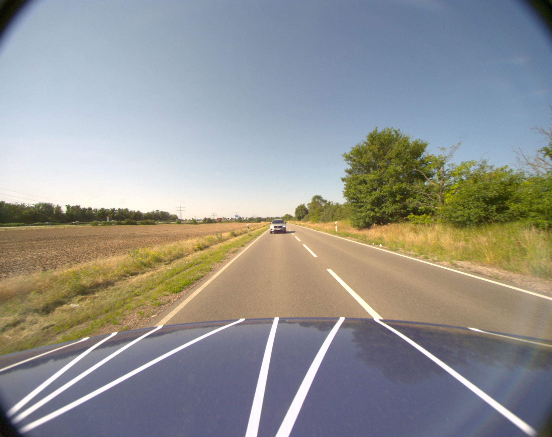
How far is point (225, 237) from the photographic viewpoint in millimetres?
17675

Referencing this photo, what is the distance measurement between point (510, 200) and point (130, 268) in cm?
1534

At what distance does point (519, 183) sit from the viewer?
857 cm

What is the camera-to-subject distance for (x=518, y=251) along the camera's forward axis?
5603mm

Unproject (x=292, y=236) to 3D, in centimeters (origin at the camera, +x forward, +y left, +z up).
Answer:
(1884, -150, -151)

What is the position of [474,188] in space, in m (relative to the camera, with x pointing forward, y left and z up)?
(9.21, -9.38, 1.51)

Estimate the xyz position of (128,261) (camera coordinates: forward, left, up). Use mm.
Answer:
(7672, 5874, -1590)

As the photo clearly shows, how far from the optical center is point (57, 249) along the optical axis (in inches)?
528

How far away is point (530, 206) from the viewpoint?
22.4ft

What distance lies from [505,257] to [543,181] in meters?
3.59

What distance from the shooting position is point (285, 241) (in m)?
14.5

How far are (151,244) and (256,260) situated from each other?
12.8 metres

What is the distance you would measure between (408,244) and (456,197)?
3.80m

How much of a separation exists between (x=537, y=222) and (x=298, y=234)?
15.1 metres

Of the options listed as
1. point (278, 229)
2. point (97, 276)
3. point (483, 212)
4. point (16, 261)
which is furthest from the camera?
point (278, 229)

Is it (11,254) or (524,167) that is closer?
(524,167)

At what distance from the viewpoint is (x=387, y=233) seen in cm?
1089

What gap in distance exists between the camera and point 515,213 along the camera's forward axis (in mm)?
7374

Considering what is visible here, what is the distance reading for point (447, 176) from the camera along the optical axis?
471 inches

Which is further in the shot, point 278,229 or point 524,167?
point 278,229

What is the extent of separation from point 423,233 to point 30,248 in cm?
2592

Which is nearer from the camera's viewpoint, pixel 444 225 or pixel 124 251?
pixel 444 225

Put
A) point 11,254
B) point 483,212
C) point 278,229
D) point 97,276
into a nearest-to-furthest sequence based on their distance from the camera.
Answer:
point 97,276
point 483,212
point 11,254
point 278,229
